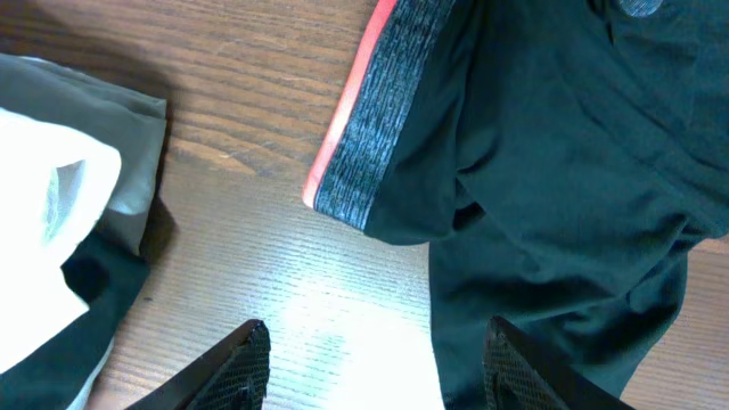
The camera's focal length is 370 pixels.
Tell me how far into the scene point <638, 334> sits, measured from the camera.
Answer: Maybe 247 mm.
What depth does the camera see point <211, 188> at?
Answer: Somewhere near 260 mm.
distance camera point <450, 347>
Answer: Close to 260 mm.
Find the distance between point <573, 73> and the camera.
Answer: Somewhere near 237 mm.
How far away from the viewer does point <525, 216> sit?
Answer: Around 244 mm.
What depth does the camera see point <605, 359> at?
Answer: Maybe 247 mm.
